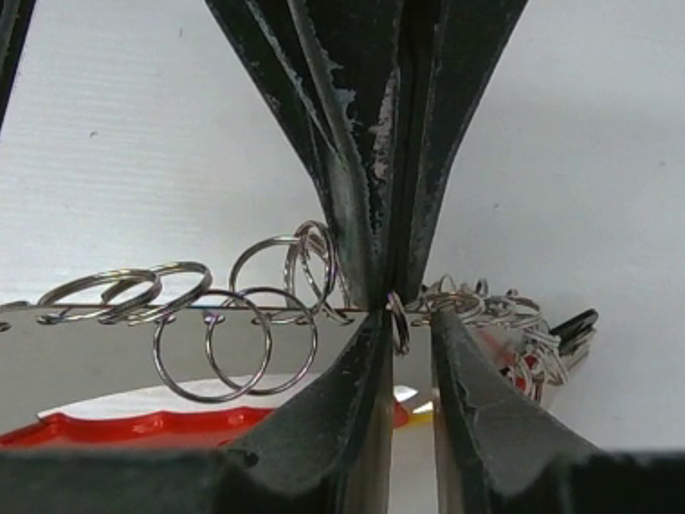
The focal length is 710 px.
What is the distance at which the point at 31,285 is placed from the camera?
25.3cm

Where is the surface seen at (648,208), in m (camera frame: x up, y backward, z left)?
(0.020, -0.282, -0.128)

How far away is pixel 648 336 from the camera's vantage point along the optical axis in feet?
0.853

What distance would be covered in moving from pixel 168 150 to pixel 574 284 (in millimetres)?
165

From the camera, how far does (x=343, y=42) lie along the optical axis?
0.096 meters

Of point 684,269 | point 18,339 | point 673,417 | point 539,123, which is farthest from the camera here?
point 539,123

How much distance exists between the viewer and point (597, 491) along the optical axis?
0.107 feet

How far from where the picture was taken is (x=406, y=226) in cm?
12.9

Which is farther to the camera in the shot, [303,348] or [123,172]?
[123,172]

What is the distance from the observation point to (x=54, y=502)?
0.034 metres

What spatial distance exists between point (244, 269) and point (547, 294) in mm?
114

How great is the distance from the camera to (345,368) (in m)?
0.109

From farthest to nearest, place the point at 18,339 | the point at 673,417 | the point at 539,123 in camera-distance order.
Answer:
the point at 539,123 > the point at 673,417 > the point at 18,339

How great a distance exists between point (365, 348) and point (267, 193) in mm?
163

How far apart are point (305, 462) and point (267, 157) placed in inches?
8.50

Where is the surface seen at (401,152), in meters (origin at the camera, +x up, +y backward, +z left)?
(0.017, -0.116, -0.010)

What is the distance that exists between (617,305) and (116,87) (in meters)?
0.214

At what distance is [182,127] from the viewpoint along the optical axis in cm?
28.2

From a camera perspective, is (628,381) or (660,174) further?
(660,174)

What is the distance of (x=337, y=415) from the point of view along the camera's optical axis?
90mm

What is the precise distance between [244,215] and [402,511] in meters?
0.120

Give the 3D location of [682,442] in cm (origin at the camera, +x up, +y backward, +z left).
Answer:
(-6.8, -24.5, -12.4)

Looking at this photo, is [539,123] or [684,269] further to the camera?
[539,123]
